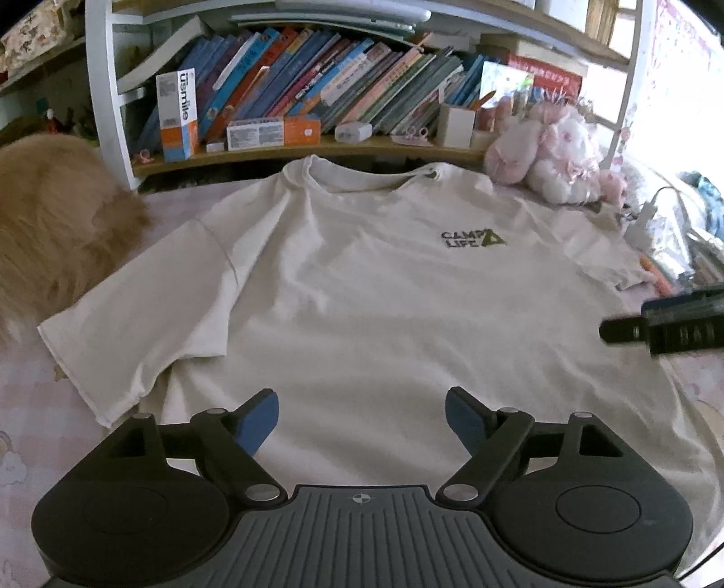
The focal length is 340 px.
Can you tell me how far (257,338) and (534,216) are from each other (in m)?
0.380

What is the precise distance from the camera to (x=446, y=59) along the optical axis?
1.473 feet

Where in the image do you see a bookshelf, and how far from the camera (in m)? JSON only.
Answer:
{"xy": [317, 90], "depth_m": 0.460}

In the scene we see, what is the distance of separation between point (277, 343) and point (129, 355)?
12.3 centimetres

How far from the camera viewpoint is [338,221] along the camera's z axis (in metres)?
0.363

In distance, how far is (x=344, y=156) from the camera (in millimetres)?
505

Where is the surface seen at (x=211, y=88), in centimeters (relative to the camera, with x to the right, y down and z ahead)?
(-24.1, -35.7, 41.5)

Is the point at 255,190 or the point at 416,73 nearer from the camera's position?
the point at 255,190

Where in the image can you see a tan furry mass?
(50, 216)

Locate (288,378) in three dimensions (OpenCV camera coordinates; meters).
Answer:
(-0.047, 0.043, 0.213)

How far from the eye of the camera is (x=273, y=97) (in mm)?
454

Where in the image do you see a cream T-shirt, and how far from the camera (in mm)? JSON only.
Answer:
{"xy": [362, 307], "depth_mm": 267}

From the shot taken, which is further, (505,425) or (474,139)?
(474,139)

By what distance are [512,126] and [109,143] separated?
64.7cm

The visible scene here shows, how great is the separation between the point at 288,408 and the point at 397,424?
6.6 cm

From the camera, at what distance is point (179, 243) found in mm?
327

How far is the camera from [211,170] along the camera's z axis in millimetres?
498

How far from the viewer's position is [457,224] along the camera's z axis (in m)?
0.378

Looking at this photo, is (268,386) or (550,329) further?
(550,329)

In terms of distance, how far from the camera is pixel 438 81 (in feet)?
1.555
